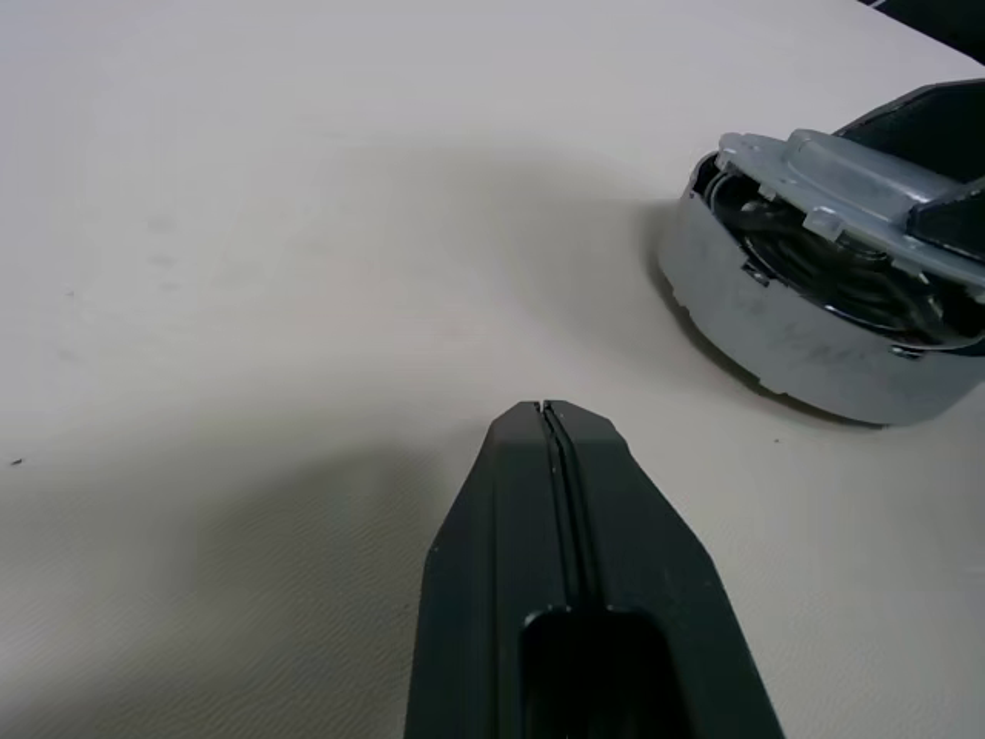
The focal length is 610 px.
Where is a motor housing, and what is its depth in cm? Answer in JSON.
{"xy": [822, 362], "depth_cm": 14.3}
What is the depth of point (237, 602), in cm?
9.2
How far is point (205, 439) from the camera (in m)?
0.110
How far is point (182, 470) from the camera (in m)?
0.105
